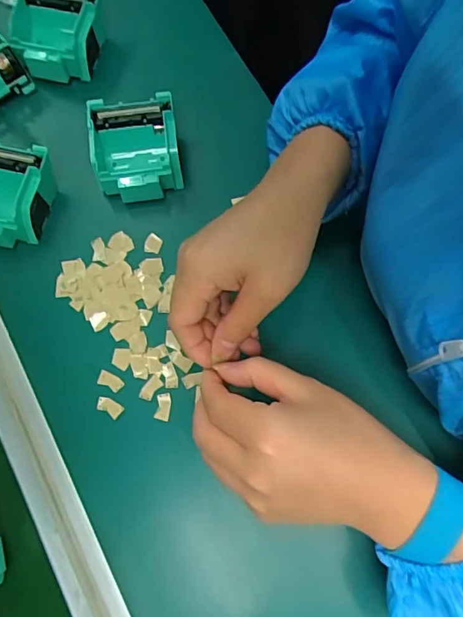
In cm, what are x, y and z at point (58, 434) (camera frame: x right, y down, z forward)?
(-13.4, 9.8, 37.3)

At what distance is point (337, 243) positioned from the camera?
0.400m

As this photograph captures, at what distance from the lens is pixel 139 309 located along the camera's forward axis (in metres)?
0.397

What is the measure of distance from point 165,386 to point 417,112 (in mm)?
259

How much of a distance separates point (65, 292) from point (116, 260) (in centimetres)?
4.9

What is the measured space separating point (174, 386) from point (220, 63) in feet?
1.111

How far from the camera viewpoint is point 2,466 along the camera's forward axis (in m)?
0.377

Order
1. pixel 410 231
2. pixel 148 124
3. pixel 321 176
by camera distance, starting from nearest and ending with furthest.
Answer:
1. pixel 410 231
2. pixel 321 176
3. pixel 148 124

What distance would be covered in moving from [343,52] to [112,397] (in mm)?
304

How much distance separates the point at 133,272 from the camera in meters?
0.403

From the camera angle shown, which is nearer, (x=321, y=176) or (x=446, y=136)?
(x=446, y=136)

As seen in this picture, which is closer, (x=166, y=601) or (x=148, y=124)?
(x=166, y=601)

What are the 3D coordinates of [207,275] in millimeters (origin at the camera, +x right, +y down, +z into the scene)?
(-14, -19, 277)

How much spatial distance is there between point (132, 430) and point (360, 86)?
29.6 cm

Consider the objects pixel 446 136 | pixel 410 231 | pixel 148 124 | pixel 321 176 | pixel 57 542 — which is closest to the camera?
pixel 446 136

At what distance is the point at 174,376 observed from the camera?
38.3cm

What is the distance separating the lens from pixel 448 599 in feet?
0.873

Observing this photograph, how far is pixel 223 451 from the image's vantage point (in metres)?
0.262

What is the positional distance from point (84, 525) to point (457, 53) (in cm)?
38.2

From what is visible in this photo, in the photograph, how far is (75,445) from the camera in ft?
1.222

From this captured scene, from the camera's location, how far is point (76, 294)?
39.9 cm

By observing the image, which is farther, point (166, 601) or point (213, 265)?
point (166, 601)

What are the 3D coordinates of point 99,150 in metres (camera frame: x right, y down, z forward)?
(-0.112, -0.133, 0.405)
